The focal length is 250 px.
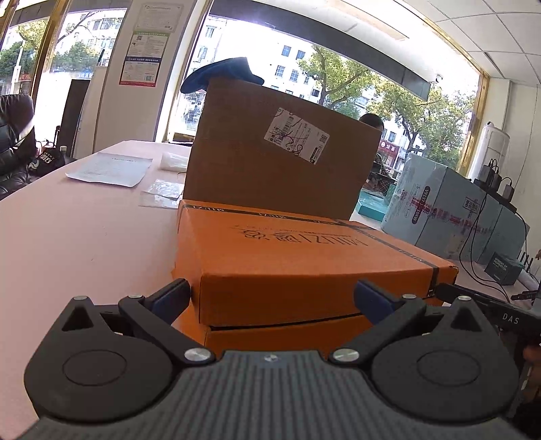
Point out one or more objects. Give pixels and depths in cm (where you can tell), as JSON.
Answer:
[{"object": "orange lidded cardboard box", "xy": [304, 271]}, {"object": "pink table", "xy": [77, 237], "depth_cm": 30.2}]

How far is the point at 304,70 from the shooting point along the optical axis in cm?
332.5

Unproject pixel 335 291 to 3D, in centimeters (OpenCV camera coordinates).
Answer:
(3.8, 4.3, 14.4)

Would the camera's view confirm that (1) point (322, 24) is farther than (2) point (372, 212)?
Yes

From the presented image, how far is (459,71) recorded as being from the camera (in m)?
2.50

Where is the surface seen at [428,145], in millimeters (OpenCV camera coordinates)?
(2807, -1348, 3786)

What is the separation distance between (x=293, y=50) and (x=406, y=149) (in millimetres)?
2553

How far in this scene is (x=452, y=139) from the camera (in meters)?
3.41

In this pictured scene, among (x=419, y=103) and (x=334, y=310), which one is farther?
(x=419, y=103)

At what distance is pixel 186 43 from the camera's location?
1422 millimetres

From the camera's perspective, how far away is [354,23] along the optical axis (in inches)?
102.31

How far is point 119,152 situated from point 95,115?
50.47 inches

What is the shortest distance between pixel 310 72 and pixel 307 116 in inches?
138.70

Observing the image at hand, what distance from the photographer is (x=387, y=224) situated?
2.515 feet

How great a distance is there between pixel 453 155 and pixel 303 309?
15.418 ft

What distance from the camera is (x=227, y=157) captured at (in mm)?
502

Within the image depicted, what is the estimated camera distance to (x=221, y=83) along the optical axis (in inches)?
17.28

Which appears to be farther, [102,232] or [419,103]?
[419,103]
